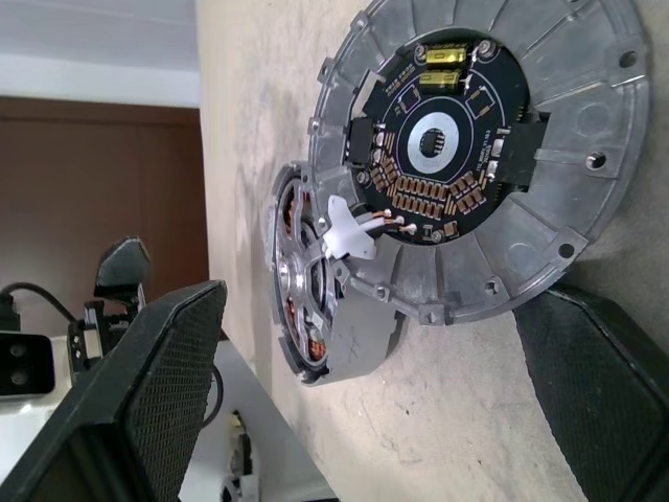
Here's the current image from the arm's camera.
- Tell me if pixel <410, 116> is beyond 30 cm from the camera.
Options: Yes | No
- No
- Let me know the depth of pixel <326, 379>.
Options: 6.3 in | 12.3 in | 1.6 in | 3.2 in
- 6.3 in
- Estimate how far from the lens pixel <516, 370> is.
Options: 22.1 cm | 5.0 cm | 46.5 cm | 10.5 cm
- 10.5 cm
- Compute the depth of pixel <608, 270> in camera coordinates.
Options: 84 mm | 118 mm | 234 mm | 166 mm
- 84 mm
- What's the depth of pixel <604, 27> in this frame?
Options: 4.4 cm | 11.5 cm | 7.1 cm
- 7.1 cm
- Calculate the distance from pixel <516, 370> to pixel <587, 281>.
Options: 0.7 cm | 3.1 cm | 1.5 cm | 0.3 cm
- 3.1 cm
